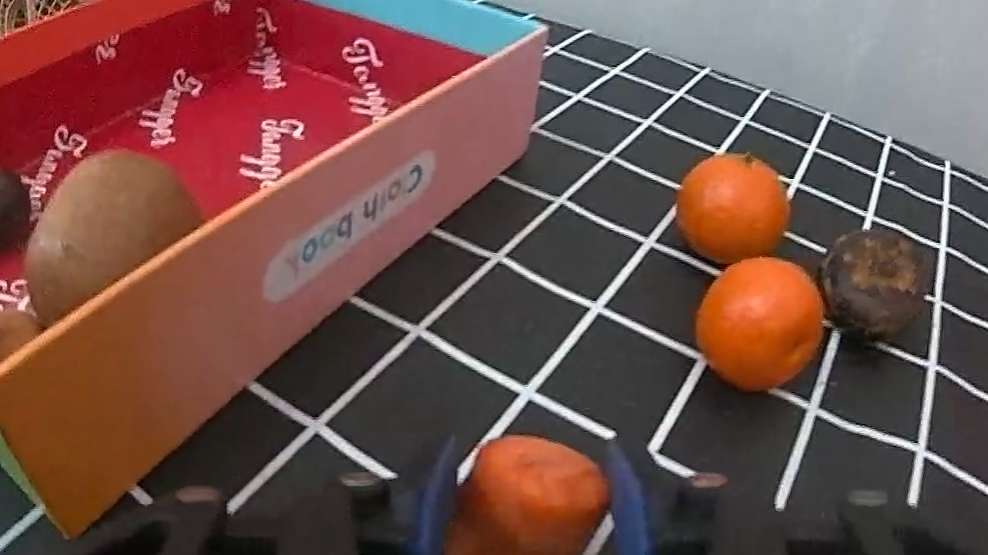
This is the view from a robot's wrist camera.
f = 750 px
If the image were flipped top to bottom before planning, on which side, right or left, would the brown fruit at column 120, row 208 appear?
left
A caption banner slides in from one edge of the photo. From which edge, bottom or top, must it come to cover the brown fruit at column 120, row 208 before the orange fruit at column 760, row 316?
top
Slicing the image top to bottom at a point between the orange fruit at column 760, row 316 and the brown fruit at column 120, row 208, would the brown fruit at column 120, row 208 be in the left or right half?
left
